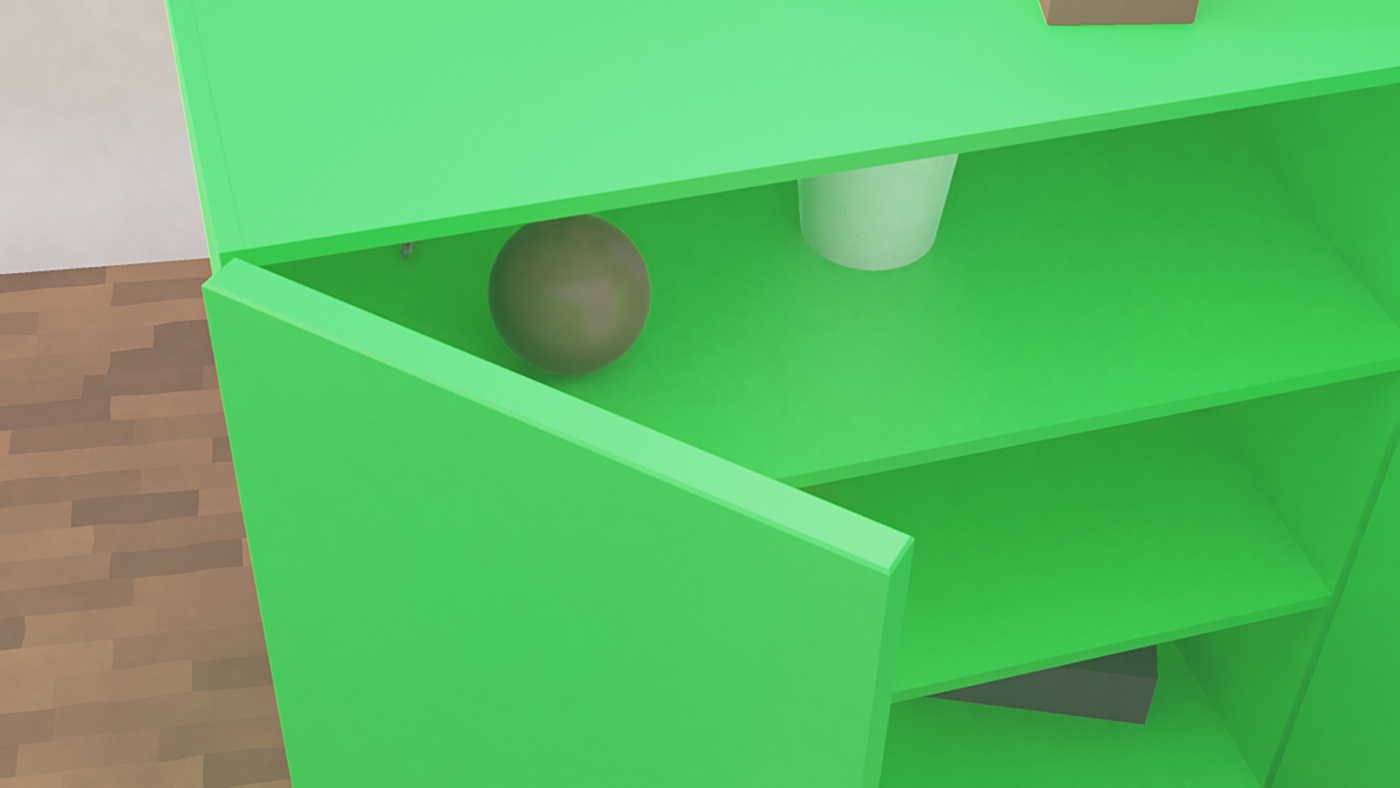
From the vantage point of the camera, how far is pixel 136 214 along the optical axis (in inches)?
50.27

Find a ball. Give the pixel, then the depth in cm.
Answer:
(569,294), 68.3 cm

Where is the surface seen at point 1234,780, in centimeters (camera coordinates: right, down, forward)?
(24.2, 17.5, 92.8)

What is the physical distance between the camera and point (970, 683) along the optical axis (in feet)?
2.631

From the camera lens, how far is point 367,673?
63.2cm

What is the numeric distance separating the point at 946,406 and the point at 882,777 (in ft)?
0.876

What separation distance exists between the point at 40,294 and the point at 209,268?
94 mm

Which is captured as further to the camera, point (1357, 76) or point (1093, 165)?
point (1093, 165)

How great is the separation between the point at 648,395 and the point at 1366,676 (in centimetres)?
32.4

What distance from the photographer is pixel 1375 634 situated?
2.658ft

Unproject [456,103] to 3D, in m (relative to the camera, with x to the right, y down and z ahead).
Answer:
(-0.073, -0.087, 0.614)

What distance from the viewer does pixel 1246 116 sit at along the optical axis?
0.832 meters

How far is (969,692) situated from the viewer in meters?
0.951

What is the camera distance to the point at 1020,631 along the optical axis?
32.10 inches

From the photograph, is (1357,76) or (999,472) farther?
(999,472)

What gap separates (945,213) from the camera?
0.795 metres

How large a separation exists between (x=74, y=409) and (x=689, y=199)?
44.8cm

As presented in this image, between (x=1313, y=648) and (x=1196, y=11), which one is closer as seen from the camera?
(x=1196, y=11)
